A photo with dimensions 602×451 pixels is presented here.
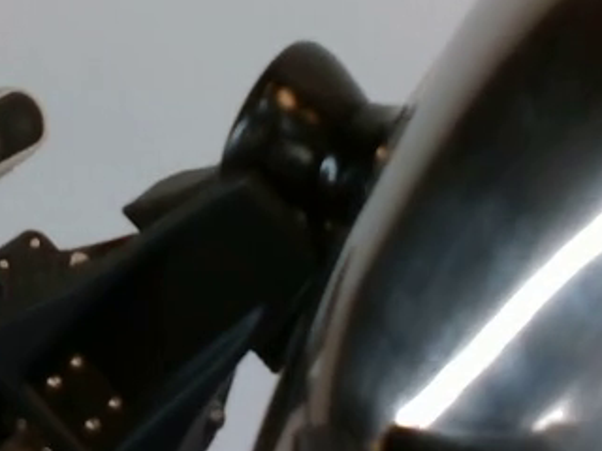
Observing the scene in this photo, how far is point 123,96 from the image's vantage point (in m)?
0.737

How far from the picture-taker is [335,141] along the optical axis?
0.207 metres

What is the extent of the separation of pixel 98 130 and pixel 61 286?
1.784 feet

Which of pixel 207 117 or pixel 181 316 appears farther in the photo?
pixel 207 117

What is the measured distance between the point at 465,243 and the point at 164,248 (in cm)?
10.3

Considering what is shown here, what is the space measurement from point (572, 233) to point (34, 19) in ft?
2.182

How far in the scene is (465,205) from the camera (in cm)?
11.5

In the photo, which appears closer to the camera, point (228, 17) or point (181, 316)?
point (181, 316)

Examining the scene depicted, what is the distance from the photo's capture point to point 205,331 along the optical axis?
0.696 feet

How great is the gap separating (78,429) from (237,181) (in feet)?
0.189

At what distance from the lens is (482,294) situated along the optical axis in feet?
0.365

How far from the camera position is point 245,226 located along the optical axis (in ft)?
0.675

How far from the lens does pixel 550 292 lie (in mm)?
107

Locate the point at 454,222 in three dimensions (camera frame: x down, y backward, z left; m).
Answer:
(0.000, -0.116, -0.015)

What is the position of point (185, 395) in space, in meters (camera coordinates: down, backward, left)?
(0.032, -0.215, 0.022)

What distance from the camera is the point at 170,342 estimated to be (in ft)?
0.700

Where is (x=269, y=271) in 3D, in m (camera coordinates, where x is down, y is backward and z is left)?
(0.008, -0.207, 0.006)

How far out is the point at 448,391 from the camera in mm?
111

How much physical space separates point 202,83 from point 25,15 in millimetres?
125

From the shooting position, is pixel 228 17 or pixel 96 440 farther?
pixel 228 17
